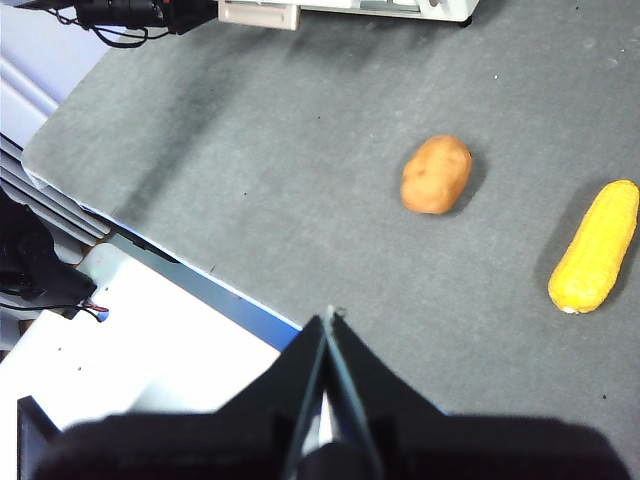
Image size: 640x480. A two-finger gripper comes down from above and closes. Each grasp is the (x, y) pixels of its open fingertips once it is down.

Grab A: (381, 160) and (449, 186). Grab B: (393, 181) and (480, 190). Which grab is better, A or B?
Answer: B

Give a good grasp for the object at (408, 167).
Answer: [[400, 171], [476, 190]]

